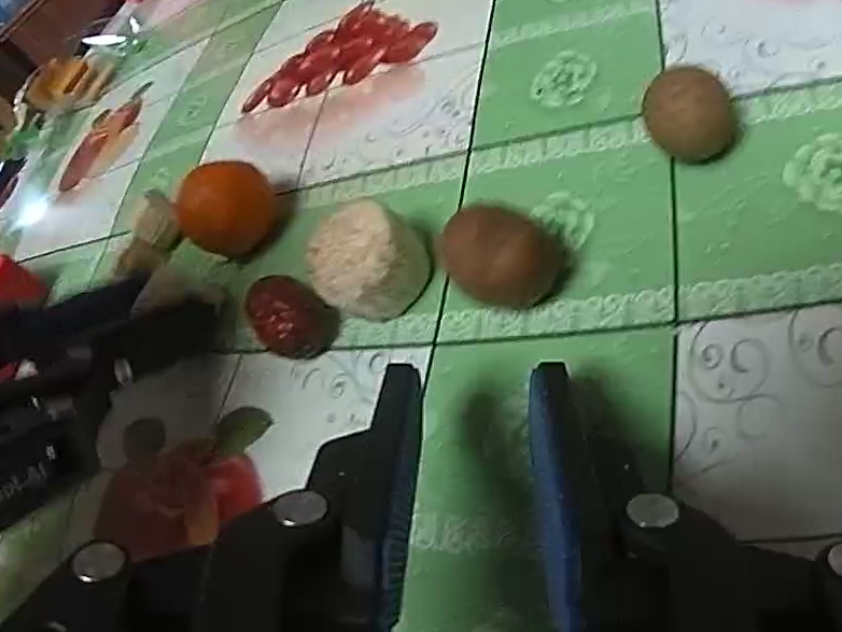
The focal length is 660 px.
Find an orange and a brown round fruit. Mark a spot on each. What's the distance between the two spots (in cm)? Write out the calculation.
Orange: pixel (228, 207), depth ≈ 19.5 cm
Brown round fruit: pixel (689, 114), depth ≈ 13.8 cm
Gap in the image plane ≈ 12.4 cm
Depth gap = 19.5 - 13.8 = 5.7 cm
Straight-line distance = sqrt(gap in the image plane^2 + depth gap^2) = sqrt(12.4^2 + 5.7^2) = 13.6 cm
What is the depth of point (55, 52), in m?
1.505
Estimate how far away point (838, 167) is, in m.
0.130
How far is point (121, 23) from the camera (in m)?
0.511
